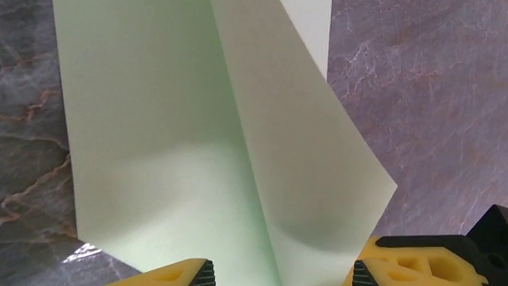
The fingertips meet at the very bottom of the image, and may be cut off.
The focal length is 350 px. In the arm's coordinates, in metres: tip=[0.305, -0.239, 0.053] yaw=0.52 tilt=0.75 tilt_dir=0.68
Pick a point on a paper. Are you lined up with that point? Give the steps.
Paper: pixel (170, 190)
Spot straight below the gripper: (206, 217)
Gap right in the picture ≈ -0.010 m
Gap up in the picture ≈ 0.014 m
Picture right, in the arm's axes = (cos(yaw), sin(yaw)) = (cos(0.52), sin(0.52)) = (0.868, 0.497)
Picture up, in the arm's axes = (-sin(yaw), cos(yaw)) = (-0.497, 0.868)
Move = gap right · picture right + gap up · picture up = -0.010 · (0.868, 0.497) + 0.014 · (-0.497, 0.868) = (-0.016, 0.007) m
New position = tip + move = (0.305, -0.239) + (-0.016, 0.007) = (0.289, -0.232) m
Distance to move = √((-0.016)² + 0.007²) = 0.017 m
Lined up (within 0.02 m)? 0.017 < 0.02, so yes
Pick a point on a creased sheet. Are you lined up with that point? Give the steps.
Creased sheet: pixel (325, 189)
Spot straight below the gripper: (206, 217)
Gap right in the picture ≈ 0.018 m
Gap up in the picture ≈ 0.019 m
Picture right, in the arm's axes = (cos(yaw), sin(yaw)) = (cos(0.52), sin(0.52)) = (0.868, 0.497)
Picture up, in the arm's axes = (-sin(yaw), cos(yaw)) = (-0.497, 0.868)
Move = gap right · picture right + gap up · picture up = 0.018 · (0.868, 0.497) + 0.019 · (-0.497, 0.868) = (0.006, 0.025) m
New position = tip + move = (0.305, -0.239) + (0.006, 0.025) = (0.311, -0.214) m
Distance to move = √(0.006² + 0.025²) = 0.026 m
Lined up (within 0.02 m)? 0.026 ≥ 0.02, so no
